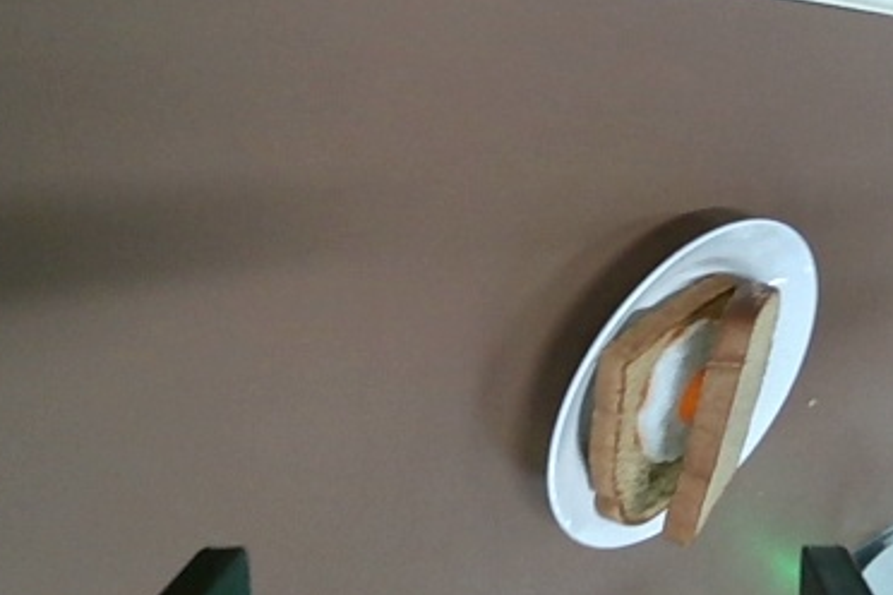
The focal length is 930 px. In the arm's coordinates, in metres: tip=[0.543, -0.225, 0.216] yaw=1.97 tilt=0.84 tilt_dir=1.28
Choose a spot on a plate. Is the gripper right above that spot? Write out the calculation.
Plate: pixel (757, 250)
Where the gripper would land: (113, 134)
Offset right in the picture ≈ 0.311 m
Offset up in the picture ≈ -0.183 m
Picture right, in the arm's axes = (cos(yaw), sin(yaw)) = (cos(1.97), sin(1.97)) = (-0.389, 0.921)
Picture up, in the arm's axes = (-sin(yaw), cos(yaw)) = (-0.921, -0.389)
Move = offset right · picture right + offset up · picture up = 0.311 · (-0.389, 0.921) + (-0.183) · (-0.921, -0.389) = (0.048, 0.358) m
Target = tip + move = (0.543, -0.225) + (0.048, 0.358) = (0.591, 0.133) m
Length of the move = √(0.048² + 0.358²) = 0.361 m
Lined up (within 0.02 m)? 0.361 ≥ 0.02, so no
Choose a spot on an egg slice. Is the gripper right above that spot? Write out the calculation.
Egg slice: pixel (661, 430)
Where the gripper would land: (113, 134)
Offset right in the picture ≈ 0.219 m
Offset up in the picture ≈ -0.258 m
Picture right, in the arm's axes = (cos(yaw), sin(yaw)) = (cos(1.97), sin(1.97)) = (-0.389, 0.921)
Picture up, in the arm's axes = (-sin(yaw), cos(yaw)) = (-0.921, -0.389)
Move = offset right · picture right + offset up · picture up = 0.219 · (-0.389, 0.921) + (-0.258) · (-0.921, -0.389) = (0.152, 0.302) m
Target = tip + move = (0.543, -0.225) + (0.152, 0.302) = (0.695, 0.077) m
Length of the move = √(0.152² + 0.302²) = 0.338 m
Lined up (within 0.02 m)? 0.338 ≥ 0.02, so no
